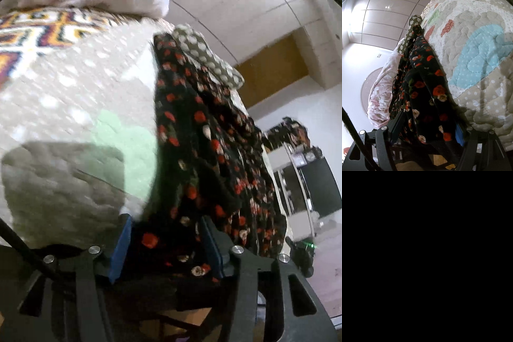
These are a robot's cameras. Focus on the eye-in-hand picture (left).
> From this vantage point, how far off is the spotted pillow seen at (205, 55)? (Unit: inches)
The camera is 21.4 inches from the spotted pillow seen at (205, 55).
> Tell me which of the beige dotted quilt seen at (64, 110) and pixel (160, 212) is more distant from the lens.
I'd go with pixel (160, 212).
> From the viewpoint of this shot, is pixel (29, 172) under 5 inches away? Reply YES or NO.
YES.
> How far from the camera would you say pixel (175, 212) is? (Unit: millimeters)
Approximately 122 millimeters.
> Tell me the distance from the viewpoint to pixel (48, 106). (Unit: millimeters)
That's 82 millimeters.
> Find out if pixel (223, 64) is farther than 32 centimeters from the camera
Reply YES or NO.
YES.
